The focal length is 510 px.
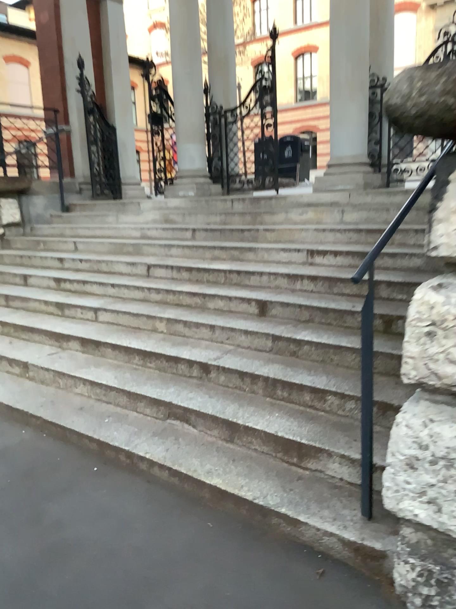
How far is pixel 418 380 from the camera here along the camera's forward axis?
5.35ft

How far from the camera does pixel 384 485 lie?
174 cm

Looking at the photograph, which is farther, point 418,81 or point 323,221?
point 323,221

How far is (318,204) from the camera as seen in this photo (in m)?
4.97

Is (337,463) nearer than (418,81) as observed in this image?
No

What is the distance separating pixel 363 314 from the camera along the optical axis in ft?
7.82

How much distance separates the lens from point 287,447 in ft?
8.26

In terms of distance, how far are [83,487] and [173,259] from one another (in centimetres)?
253

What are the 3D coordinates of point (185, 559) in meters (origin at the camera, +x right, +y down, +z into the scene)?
(-0.17, 1.04, 2.02)

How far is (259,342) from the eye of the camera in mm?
3314

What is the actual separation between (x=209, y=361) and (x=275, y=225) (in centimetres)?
194

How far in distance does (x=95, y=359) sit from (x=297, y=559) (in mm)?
2122

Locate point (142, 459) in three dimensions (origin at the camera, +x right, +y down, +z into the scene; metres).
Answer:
(-0.44, 0.83, 2.63)

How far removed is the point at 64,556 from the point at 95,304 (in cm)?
258

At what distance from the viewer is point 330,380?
276 cm

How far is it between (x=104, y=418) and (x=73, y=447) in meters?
0.25

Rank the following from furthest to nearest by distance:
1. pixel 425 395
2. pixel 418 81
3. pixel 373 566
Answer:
1. pixel 373 566
2. pixel 425 395
3. pixel 418 81

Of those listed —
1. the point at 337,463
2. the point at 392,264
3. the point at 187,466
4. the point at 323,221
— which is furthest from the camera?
the point at 323,221

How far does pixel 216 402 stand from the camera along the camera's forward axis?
2883mm

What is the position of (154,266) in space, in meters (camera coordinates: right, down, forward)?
(-0.67, -0.29, 4.70)

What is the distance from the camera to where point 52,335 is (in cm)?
418

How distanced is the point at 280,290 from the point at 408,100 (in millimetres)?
2336
